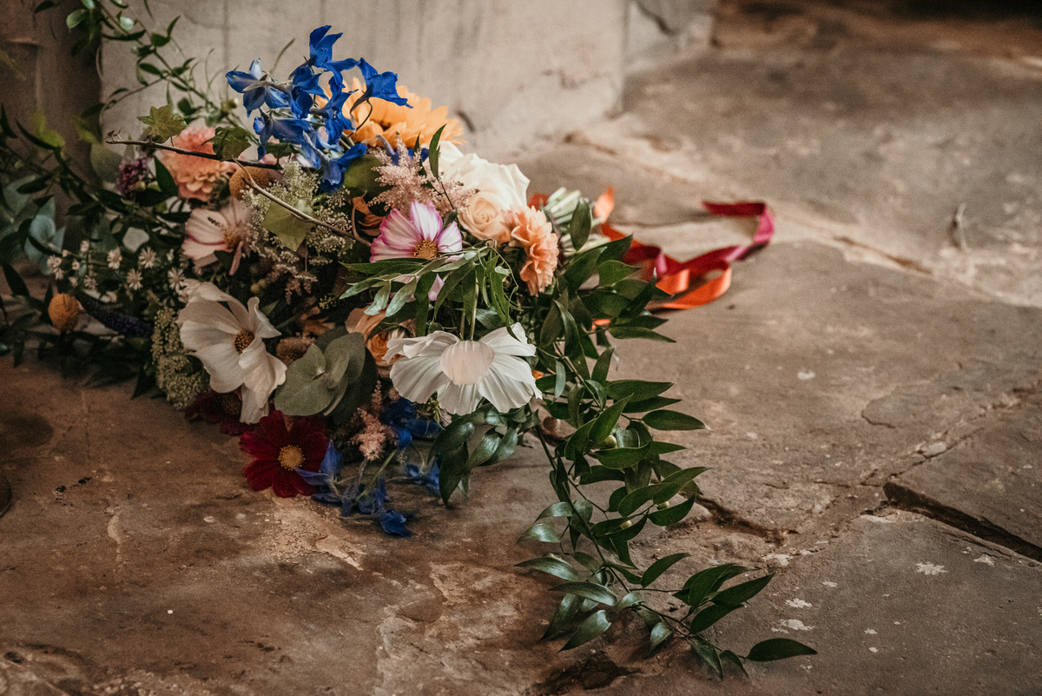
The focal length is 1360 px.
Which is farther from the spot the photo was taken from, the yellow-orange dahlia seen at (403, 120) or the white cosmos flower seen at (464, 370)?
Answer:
the yellow-orange dahlia
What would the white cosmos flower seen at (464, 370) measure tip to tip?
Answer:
8.0cm
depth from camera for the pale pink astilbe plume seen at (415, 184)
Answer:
80.5cm
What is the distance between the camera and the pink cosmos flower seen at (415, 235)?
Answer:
77.8cm
